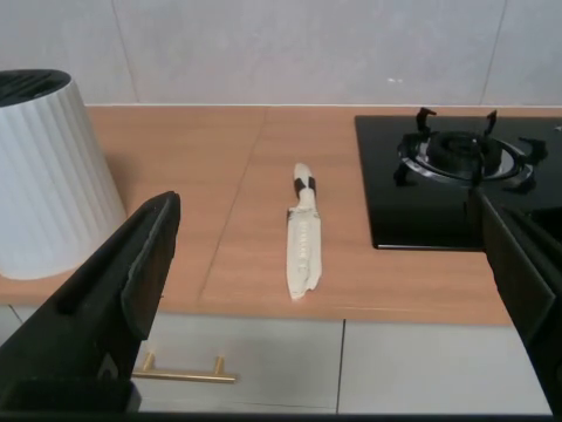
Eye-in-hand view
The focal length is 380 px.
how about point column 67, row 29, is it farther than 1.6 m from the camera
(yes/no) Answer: No.
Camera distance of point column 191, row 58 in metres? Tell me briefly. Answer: Point column 191, row 58 is at a depth of 0.852 m.
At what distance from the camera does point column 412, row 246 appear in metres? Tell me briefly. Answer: The distance from the camera to point column 412, row 246 is 0.472 m.
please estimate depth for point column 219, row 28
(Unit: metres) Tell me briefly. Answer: From the lens, point column 219, row 28 is about 0.807 m away.
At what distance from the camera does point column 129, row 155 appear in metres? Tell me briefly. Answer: Point column 129, row 155 lies at roughly 0.698 m from the camera.
